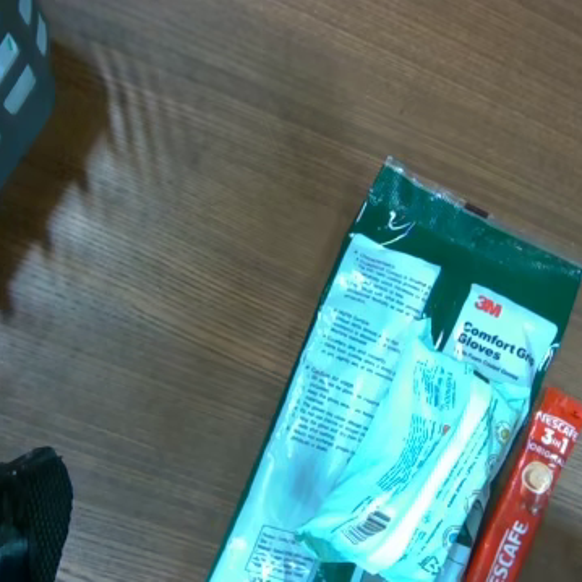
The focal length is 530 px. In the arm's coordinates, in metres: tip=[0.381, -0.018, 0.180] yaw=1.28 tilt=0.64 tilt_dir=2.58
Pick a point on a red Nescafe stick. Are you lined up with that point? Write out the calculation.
Red Nescafe stick: at (504, 542)
Where the gripper would land, going straight down: (296, 409)
Error right in the picture ≈ 0.115 m
Error up in the picture ≈ -0.071 m
Picture right, in the arm's axes = (cos(yaw), sin(yaw)) = (cos(1.28), sin(1.28)) = (0.287, 0.958)
Picture up, in the arm's axes = (-sin(yaw), cos(yaw)) = (-0.958, 0.287)
Move = error right · picture right + error up · picture up = 0.115 · (0.287, 0.958) + (-0.071) · (-0.958, 0.287) = (0.101, 0.090) m
New position = tip + move = (0.381, -0.018) + (0.101, 0.090) = (0.482, 0.072) m
Length of the move = √(0.101² + 0.090²) = 0.135 m
Lined up (within 0.02 m)? 0.135 ≥ 0.02, so no
